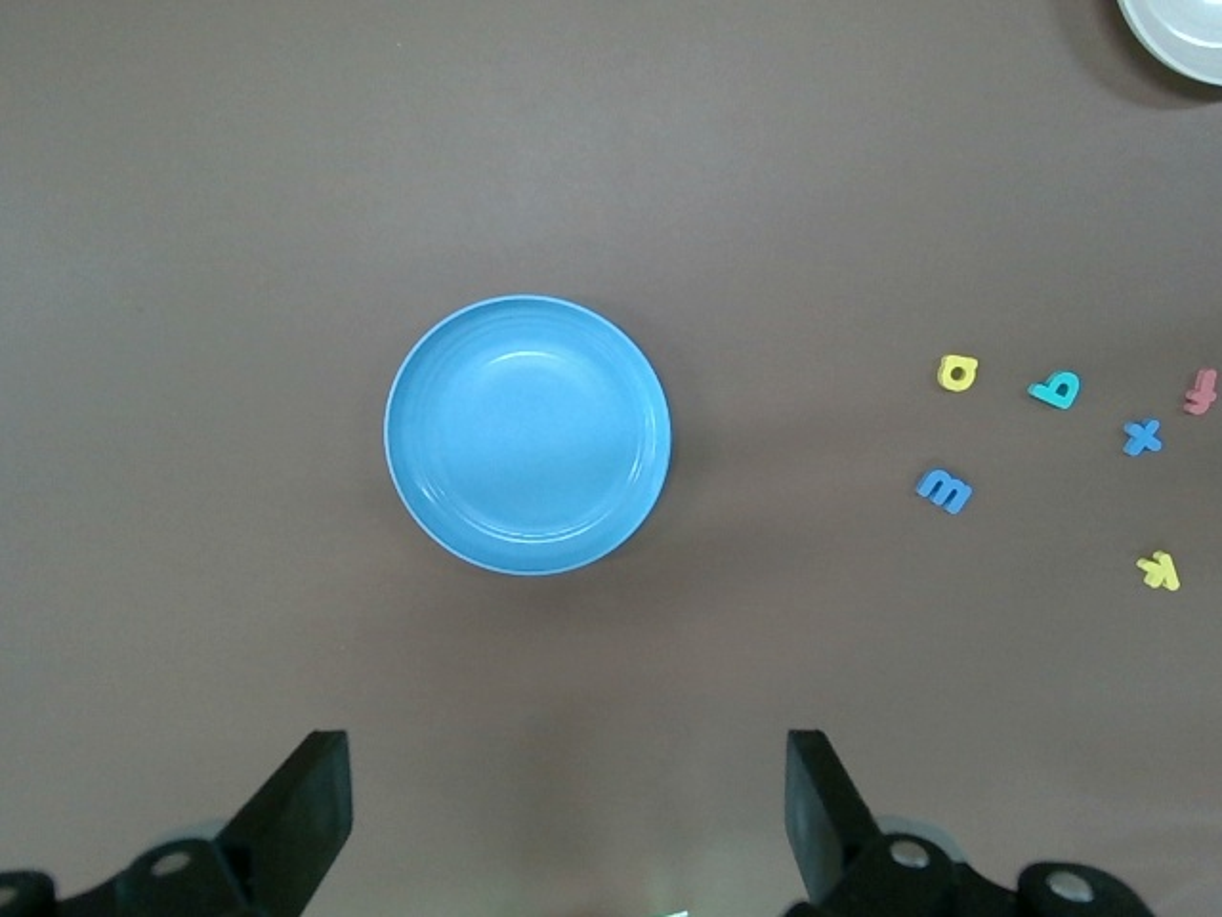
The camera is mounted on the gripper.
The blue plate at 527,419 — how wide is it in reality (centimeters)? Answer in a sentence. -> In reality, the blue plate at 527,419 is 19.6 cm wide.
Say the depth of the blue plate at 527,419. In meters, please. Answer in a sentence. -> The depth of the blue plate at 527,419 is 0.528 m.
